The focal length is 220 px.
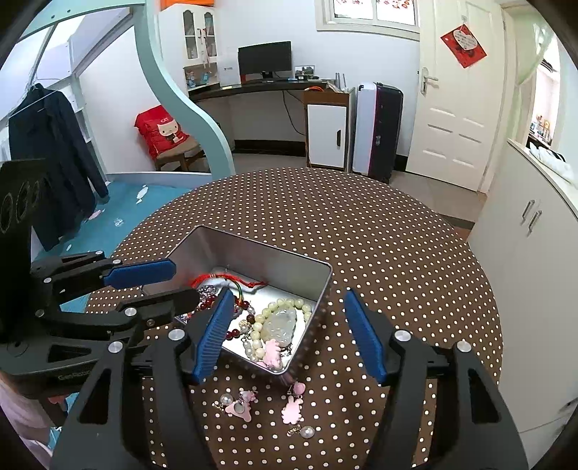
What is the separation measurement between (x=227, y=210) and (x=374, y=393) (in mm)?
316

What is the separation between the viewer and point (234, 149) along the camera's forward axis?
2394 millimetres

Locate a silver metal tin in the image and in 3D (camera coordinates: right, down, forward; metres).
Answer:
(253, 257), at (-0.033, 0.020, 0.209)

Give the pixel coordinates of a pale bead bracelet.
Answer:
(285, 306)

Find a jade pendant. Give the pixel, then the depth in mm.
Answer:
(280, 324), 194 mm

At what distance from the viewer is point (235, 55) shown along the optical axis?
156.8 centimetres

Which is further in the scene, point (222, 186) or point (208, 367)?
point (222, 186)

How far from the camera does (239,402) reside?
141mm

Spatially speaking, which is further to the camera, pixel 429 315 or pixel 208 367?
pixel 429 315

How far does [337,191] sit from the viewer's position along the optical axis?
365mm

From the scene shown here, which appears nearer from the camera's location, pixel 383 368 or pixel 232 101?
pixel 383 368

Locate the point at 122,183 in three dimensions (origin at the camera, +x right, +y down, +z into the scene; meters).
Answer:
(-1.060, -0.335, 1.112)

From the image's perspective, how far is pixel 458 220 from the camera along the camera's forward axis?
1.324m

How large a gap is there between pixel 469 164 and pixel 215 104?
8.457 ft

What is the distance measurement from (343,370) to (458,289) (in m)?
0.169

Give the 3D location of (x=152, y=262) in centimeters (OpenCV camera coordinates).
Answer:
(-10.2, 1.9, 14.4)

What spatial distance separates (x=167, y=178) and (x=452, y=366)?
1.139 meters

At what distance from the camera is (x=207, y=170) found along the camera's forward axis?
1855 mm

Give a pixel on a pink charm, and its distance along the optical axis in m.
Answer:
[272,353], 0.175 m

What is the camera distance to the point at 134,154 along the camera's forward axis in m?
1.383

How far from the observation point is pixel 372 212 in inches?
12.55

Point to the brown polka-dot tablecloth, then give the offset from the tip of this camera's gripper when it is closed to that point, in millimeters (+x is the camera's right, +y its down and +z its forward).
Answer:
[379,235], offset (120, -38, 152)
